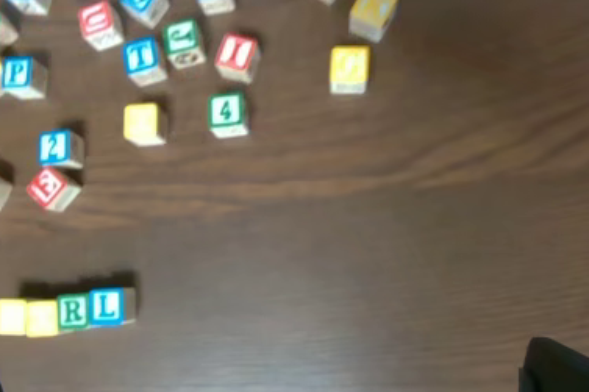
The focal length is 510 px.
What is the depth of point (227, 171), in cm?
46.7
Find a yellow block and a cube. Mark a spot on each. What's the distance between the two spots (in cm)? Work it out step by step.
Yellow block: at (10, 306), depth ≈ 45.4 cm
Cube: at (374, 8), depth ≈ 43.2 cm
Difference in the image plane ≈ 41.3 cm
Depth difference = 45.4 − 43.2 = 2.2 cm
Straight-line distance = √(difference in the image plane² + depth difference²) = √(41.3² + 2.2²) = 41.4 cm
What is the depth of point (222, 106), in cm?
44.5
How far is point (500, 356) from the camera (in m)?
0.405
